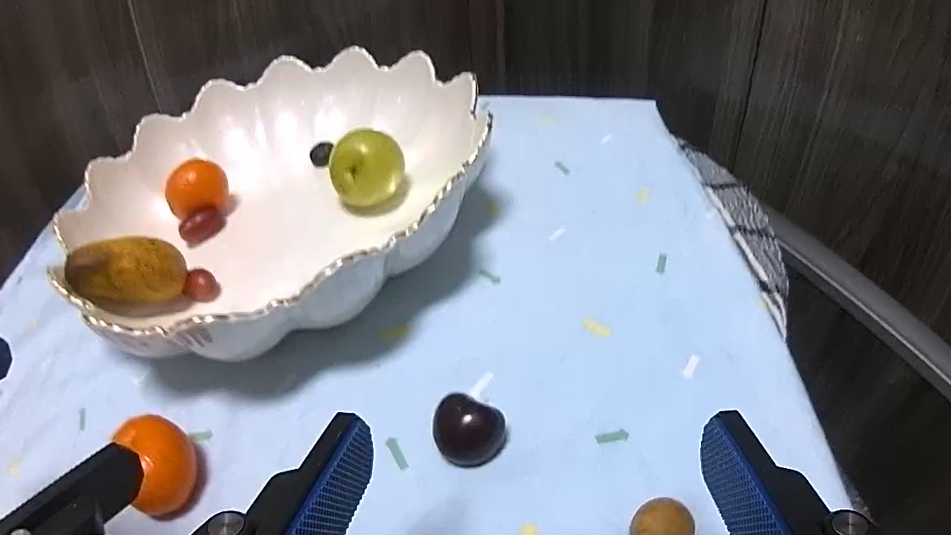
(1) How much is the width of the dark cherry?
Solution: 3.0 centimetres.
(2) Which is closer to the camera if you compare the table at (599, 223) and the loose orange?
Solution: The loose orange.
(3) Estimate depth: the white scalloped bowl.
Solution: 23.1 centimetres.
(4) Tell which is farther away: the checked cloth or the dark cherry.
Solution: The checked cloth.
